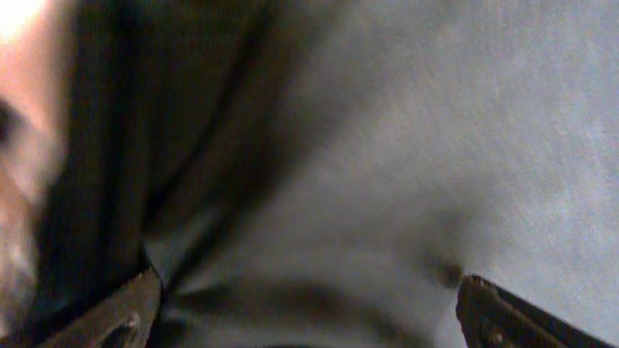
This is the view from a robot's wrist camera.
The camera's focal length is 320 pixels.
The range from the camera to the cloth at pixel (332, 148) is 4 inches.
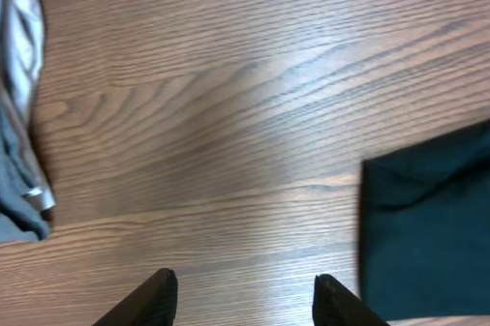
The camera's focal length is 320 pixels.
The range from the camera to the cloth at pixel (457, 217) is 12 inches.
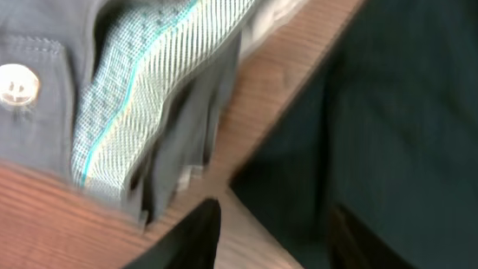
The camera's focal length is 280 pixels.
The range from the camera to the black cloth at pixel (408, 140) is 8 inches.
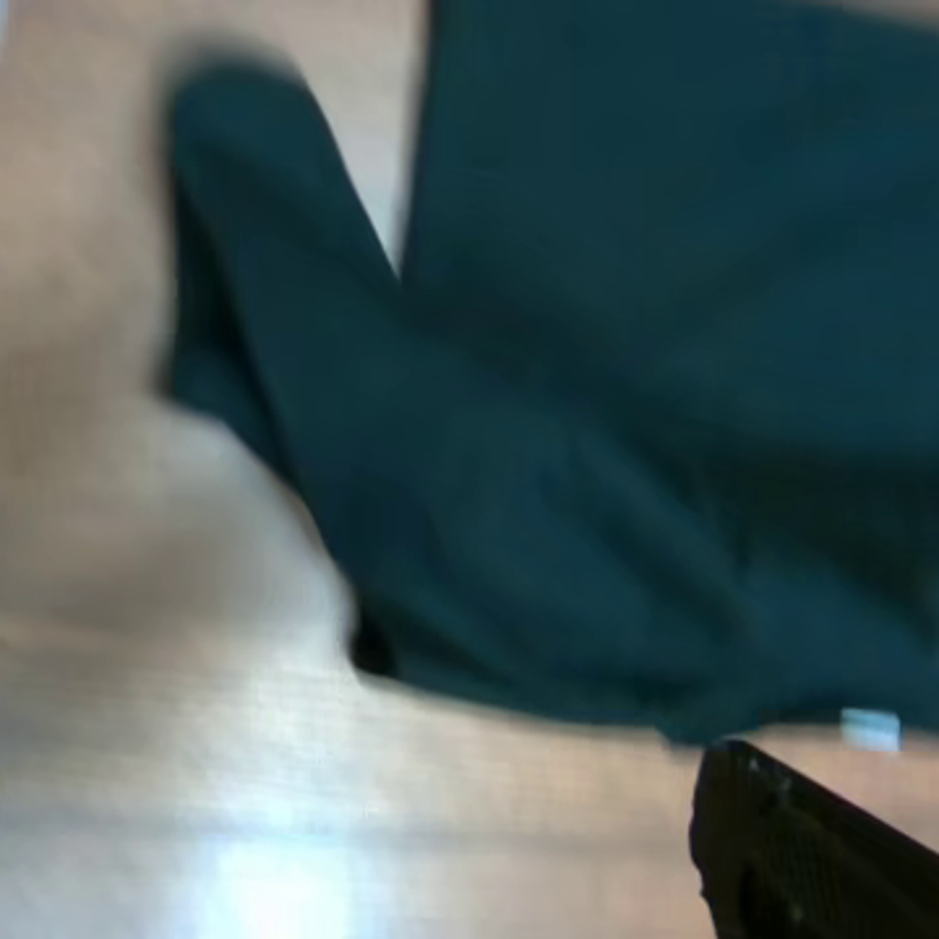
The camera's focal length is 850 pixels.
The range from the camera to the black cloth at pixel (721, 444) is 13 inches.
